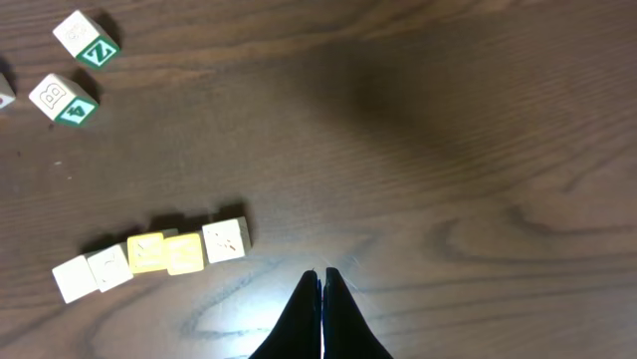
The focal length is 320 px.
For the yellow block at pixel 182,245, the width is 0.030 metres.
